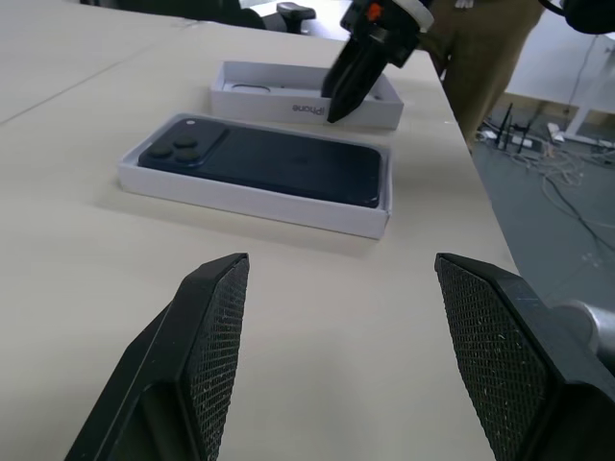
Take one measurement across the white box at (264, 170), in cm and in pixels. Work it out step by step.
Real span ≈ 16.9 cm
Edges: (135, 147), (391, 194)
Span in the image = √((391 - 135)² + (194 - 147)²) = 260 px
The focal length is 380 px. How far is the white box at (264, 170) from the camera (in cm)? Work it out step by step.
Depth = focal length · real span / span in the image = 380 · 16.9 / 260 = 24.7 cm
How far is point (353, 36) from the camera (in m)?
0.317
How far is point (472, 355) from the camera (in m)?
0.081
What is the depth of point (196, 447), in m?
0.063
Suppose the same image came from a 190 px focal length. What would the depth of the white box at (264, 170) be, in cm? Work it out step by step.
Depth = focal length · real span / span in the image = 190 · 16.9 / 260 = 12.3 cm
